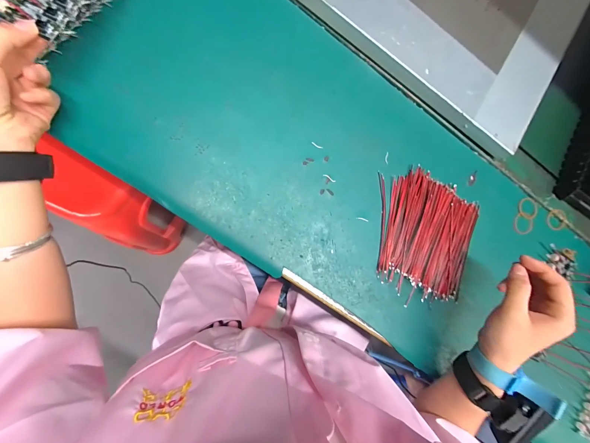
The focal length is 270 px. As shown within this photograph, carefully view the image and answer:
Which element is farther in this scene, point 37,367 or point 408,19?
point 408,19

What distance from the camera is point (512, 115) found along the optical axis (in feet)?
1.284

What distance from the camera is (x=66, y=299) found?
0.276 m

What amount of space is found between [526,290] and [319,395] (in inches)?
9.37

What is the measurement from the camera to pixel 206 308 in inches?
15.94

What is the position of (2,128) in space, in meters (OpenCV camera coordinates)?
(-0.232, -0.073, 0.212)

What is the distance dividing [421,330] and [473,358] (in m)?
0.072

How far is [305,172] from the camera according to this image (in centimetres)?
34.6

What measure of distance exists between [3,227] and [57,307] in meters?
0.090

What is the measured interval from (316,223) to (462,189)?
0.228 metres

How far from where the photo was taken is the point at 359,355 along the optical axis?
29.5cm

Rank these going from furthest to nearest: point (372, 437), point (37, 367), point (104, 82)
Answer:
point (104, 82), point (37, 367), point (372, 437)

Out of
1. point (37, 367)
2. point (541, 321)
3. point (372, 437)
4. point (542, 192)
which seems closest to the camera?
point (372, 437)

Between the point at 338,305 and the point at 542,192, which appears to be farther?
the point at 542,192

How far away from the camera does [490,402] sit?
292mm

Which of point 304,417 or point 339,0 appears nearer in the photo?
point 304,417

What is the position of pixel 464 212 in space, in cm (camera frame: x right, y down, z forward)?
(23.7, -1.3, 37.4)

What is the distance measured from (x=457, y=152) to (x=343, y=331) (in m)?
0.335

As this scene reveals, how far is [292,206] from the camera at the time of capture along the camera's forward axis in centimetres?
34.1

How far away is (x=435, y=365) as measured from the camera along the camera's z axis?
372 millimetres

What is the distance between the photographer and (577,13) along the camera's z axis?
0.397 meters

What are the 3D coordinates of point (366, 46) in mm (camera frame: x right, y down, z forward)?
(93, -227, 348)

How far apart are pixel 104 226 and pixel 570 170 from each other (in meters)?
0.848
